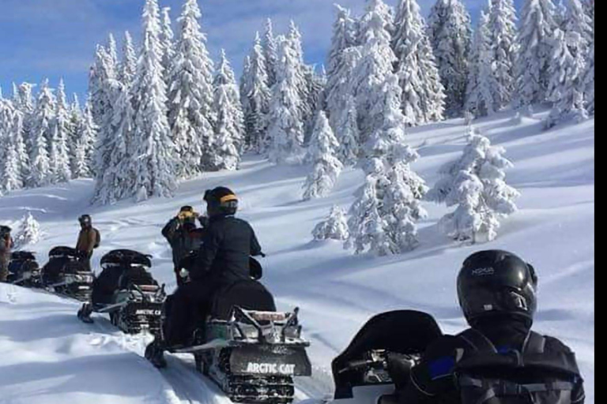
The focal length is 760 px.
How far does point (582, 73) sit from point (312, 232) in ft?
83.2

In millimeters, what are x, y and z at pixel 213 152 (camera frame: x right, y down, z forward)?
(-6377, -3512, 54188)

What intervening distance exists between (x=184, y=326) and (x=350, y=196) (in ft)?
96.1

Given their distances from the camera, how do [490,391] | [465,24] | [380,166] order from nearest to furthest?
[490,391]
[380,166]
[465,24]

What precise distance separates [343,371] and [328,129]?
40.4 metres

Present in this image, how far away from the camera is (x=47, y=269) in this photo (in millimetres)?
15867

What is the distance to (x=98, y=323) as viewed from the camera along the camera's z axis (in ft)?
35.8

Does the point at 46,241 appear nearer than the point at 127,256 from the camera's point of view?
No

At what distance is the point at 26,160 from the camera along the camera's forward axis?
76.1m

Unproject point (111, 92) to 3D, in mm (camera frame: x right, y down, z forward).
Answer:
(-14234, -8096, 56375)

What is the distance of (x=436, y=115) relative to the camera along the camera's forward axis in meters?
58.1

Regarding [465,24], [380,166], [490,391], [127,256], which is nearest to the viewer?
[490,391]

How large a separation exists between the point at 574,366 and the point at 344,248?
16.2 metres

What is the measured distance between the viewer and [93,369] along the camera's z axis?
761cm

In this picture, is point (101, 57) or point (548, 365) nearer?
point (548, 365)

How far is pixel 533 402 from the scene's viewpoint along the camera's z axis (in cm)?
317

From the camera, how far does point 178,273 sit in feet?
29.9

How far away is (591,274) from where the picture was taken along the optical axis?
41.8 feet

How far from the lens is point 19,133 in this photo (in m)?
75.8

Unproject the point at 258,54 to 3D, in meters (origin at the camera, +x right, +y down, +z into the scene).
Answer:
(-3.91, -12.67, 65.50)

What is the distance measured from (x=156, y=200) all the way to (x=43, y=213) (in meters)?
12.5

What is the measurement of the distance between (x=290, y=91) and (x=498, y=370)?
5534 cm

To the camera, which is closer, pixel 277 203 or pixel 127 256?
pixel 127 256
